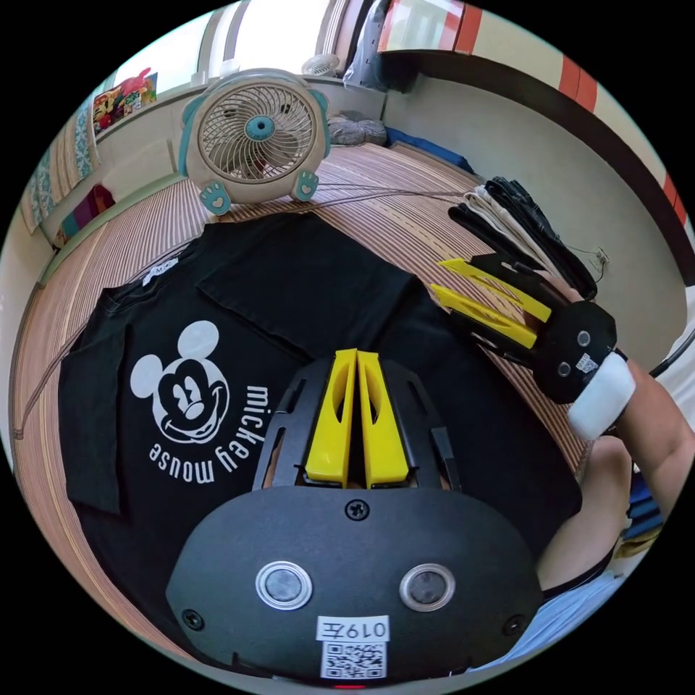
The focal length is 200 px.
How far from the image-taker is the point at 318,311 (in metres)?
0.251

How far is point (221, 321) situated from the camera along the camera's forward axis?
0.753 ft

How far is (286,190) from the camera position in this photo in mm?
388

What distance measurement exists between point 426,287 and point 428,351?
126 millimetres

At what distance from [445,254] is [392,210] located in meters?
0.198

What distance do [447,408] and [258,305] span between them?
27.0 centimetres

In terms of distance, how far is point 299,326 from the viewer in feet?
0.781

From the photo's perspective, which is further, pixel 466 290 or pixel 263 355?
pixel 466 290

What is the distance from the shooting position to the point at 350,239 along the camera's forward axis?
321mm

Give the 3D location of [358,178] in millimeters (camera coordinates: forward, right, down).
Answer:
(570, 25, -621)

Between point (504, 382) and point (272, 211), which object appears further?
point (272, 211)

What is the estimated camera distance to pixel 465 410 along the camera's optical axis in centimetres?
22.9

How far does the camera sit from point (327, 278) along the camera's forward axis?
27.7 centimetres

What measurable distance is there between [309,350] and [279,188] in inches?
17.06

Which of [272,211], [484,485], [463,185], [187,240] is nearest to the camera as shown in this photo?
[484,485]

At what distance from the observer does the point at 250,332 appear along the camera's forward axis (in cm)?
23.0

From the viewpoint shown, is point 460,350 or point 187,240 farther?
point 187,240

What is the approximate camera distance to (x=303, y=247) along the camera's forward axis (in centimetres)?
30.2

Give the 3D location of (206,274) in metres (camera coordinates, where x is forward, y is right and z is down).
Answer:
(0.259, -0.228, -0.124)

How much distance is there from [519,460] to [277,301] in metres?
0.400

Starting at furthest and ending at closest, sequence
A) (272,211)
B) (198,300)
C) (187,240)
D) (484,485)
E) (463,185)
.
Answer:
(463,185), (272,211), (187,240), (198,300), (484,485)

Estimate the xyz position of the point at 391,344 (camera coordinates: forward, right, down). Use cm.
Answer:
(25.5, 5.0, -1.1)

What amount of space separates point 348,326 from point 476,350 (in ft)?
0.628
